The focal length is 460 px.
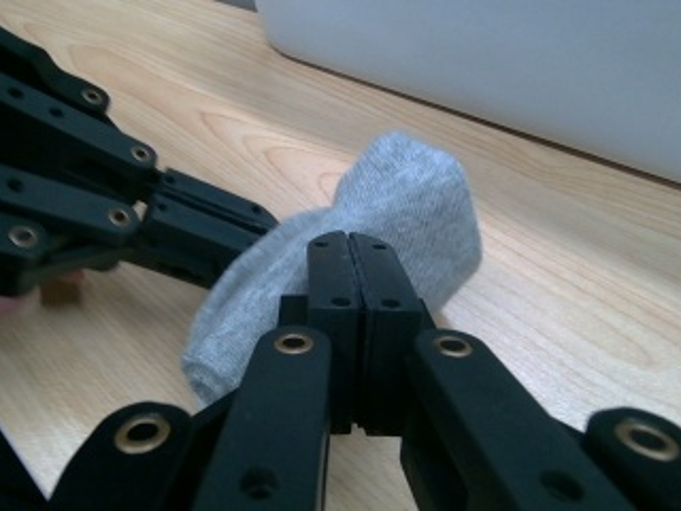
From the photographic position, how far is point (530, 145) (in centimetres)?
19.0

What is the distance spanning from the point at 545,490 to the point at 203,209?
4.31 inches

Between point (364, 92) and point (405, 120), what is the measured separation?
0.028 metres

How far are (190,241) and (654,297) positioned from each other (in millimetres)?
140

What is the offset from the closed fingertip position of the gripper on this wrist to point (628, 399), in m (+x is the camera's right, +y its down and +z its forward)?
(0.077, 0.032, 0.017)

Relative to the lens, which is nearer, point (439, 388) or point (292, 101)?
point (439, 388)

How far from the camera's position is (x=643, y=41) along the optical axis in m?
0.141

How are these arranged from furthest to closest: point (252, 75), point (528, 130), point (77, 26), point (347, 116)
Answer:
point (77, 26) → point (252, 75) → point (347, 116) → point (528, 130)

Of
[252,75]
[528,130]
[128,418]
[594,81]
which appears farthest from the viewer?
[252,75]

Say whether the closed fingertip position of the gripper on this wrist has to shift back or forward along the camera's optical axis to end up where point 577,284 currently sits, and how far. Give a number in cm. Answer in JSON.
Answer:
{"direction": "forward", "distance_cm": 3.9}

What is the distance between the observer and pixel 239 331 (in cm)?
9.0

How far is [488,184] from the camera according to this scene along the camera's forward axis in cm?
17.9

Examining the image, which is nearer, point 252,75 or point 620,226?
point 620,226

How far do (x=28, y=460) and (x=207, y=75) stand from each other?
0.631 ft

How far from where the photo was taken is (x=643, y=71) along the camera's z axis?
5.80 inches

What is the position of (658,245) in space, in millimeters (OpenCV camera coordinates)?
(104, -3, 158)

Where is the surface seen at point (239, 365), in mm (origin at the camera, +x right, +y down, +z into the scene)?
(-21, 22, 93)

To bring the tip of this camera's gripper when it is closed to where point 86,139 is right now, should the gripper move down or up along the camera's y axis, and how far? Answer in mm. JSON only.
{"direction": "up", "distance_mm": 37}

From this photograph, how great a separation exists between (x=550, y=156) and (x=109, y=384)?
7.06 inches

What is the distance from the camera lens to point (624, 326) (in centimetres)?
14.2

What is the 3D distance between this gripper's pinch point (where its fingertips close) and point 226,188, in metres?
0.096

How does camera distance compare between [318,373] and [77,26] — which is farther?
[77,26]

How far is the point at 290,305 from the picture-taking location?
0.081 m

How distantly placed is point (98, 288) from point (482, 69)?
165mm

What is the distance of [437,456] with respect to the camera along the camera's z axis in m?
0.065

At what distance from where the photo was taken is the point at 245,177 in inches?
7.53

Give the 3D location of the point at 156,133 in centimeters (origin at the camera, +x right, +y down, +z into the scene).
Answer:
(-8.8, -5.8, 21.4)
